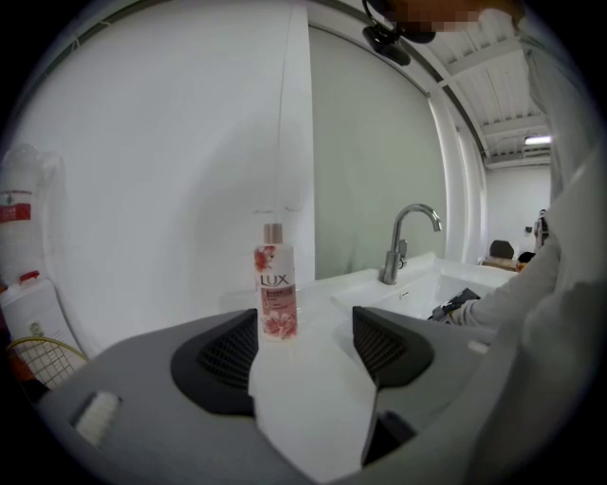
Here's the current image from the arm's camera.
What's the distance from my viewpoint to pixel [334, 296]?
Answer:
378 millimeters
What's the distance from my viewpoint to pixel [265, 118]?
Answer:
295 millimeters
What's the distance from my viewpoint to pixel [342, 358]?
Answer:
202 millimeters
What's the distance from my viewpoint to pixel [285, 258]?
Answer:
226 millimeters
